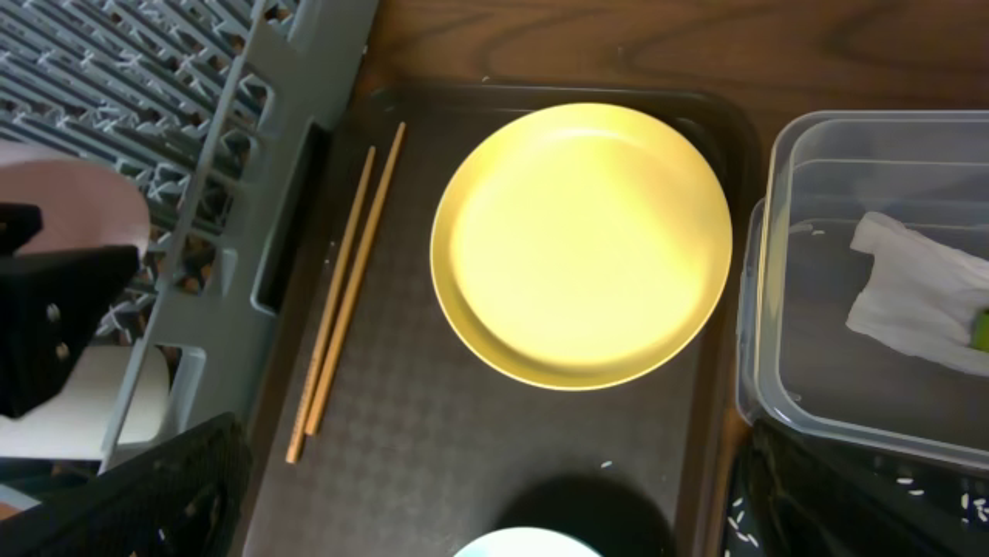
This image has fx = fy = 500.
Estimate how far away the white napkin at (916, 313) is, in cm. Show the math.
Real size ≈ 5.6 cm
Endpoints: (899, 351), (947, 247)
Apparent size = √((947 - 899)² + (351 - 247)²) = 115 px
Depth = focal length × real size / apparent size = 500 × 5.6 / 115 = 24.3 cm
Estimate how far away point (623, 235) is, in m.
0.32
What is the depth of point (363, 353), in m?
0.35
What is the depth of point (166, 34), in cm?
46.4
